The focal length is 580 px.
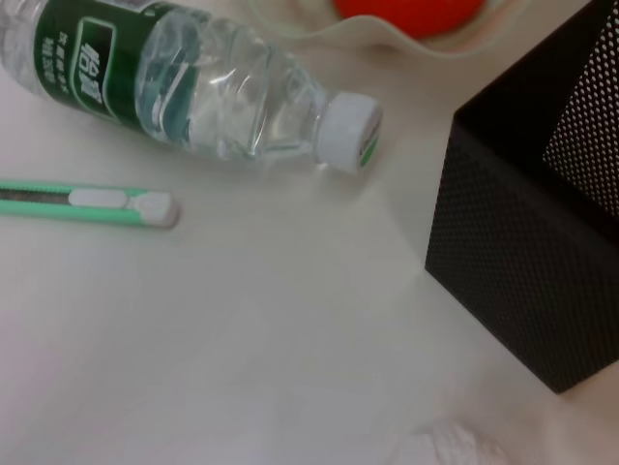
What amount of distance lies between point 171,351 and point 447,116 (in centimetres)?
16.6

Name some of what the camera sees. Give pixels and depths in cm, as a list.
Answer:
- bottle (193,87): 24.3 cm
- pen holder (542,232): 15.1 cm

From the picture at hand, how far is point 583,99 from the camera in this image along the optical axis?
0.673ft

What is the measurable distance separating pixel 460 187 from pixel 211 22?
0.454 feet

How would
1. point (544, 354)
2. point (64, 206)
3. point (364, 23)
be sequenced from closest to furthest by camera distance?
point (544, 354) → point (364, 23) → point (64, 206)

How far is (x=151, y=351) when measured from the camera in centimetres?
24.9

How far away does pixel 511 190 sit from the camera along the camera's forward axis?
0.15 m

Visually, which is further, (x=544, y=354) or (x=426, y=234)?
(x=426, y=234)

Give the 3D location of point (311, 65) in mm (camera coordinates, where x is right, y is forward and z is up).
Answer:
(-2, 303, 87)

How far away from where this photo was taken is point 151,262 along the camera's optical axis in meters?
0.27

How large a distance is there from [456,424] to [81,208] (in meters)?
0.19

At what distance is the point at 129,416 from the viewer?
238mm

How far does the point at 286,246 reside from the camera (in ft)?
0.86

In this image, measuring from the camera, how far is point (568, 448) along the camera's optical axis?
0.22 metres

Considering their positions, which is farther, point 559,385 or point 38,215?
point 38,215

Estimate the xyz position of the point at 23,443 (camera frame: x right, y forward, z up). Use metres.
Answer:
(-0.118, 0.238, -0.084)

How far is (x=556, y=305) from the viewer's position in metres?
0.17

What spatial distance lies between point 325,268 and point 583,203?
0.11 m
